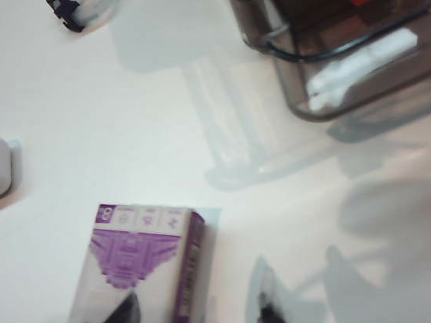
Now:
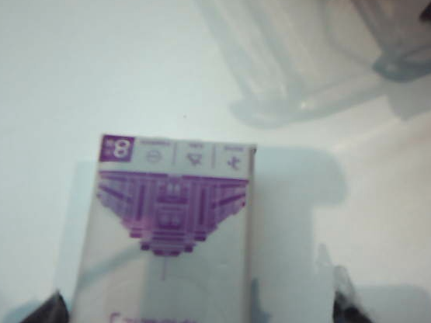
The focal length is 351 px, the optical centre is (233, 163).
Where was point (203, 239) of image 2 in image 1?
[143, 278]
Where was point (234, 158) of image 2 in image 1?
[173, 219]
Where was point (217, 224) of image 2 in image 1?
[154, 268]
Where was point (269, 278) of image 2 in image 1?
[216, 312]
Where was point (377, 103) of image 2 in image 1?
[327, 164]
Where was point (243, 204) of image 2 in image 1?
[174, 254]
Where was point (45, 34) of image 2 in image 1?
[94, 133]
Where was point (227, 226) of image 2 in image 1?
[160, 269]
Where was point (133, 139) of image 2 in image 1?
[115, 207]
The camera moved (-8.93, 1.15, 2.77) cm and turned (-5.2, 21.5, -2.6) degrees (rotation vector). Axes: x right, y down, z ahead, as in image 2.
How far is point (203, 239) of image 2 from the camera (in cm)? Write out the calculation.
Match in image 1: (143, 278)
Lens distortion: small
With the camera's turn undone = (143, 278) rotated by (5.2, -21.5, 2.6) degrees = (-21, 254)
Shift in x = -21 - 203 = -224 px
Pixels from centre = -21 - 233 = -254 px
Depth = (focal length * move right - pixels from centre * move ahead) / shift = (351 * (-8.93) - (-254) * 2.77) / (-224) = (-3134.43 - (-703.58)) / (-224) = -2430.85 / (-224) = 10.9 cm
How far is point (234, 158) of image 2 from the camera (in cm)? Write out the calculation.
Match in image 1: (173, 219)
Lens distortion: small
With the camera's turn undone = (173, 219) rotated by (5.2, -21.5, 2.6) degrees = (20, 186)
Shift in x = 20 - 234 = -214 px
Pixels from centre = 20 - 233 = -213 px
Depth = (focal length * move right - pixels from centre * move ahead) / shift = (351 * (-8.93) - (-213) * 2.77) / (-214) = (-3134.43 - (-590.01)) / (-214) = -2544.42 / (-214) = 11.9 cm
